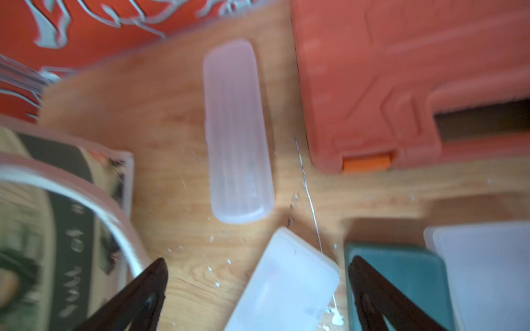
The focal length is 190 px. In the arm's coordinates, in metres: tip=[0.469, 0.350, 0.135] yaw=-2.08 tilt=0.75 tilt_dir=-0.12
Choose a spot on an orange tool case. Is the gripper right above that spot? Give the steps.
Orange tool case: pixel (387, 85)
Going straight down, the gripper lands at: (295, 236)
Error right in the picture ~ 0.084 m
Error up in the picture ~ 0.117 m
Picture right, in the arm's axes = (cos(yaw), sin(yaw)) = (cos(-2.08), sin(-2.08)) = (-0.487, -0.873)
Picture up, in the arm's axes = (-sin(yaw), cos(yaw)) = (0.873, -0.487)
Move = error right * picture right + error up * picture up = 0.084 * (-0.487, -0.873) + 0.117 * (0.873, -0.487) = (0.061, -0.130) m
Target = tip + move = (0.469, 0.350) + (0.061, -0.130) = (0.530, 0.220) m
Distance to move = sqrt(0.061**2 + (-0.130)**2) = 0.144 m
Lined up (within 0.02 m)? 0.144 >= 0.02, so no
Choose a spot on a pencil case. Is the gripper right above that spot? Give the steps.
Pencil case: pixel (238, 131)
Going straight down, the gripper lands at: (295, 236)
Error right in the picture ~ -0.070 m
Error up in the picture ~ 0.118 m
Picture right, in the arm's axes = (cos(yaw), sin(yaw)) = (cos(-2.08), sin(-2.08)) = (-0.487, -0.873)
Picture up, in the arm's axes = (-sin(yaw), cos(yaw)) = (0.873, -0.487)
Move = error right * picture right + error up * picture up = -0.070 * (-0.487, -0.873) + 0.118 * (0.873, -0.487) = (0.137, 0.004) m
Target = tip + move = (0.469, 0.350) + (0.137, 0.004) = (0.606, 0.354) m
Distance to move = sqrt(0.137**2 + 0.004**2) = 0.137 m
Lined up (within 0.02 m)? 0.137 >= 0.02, so no
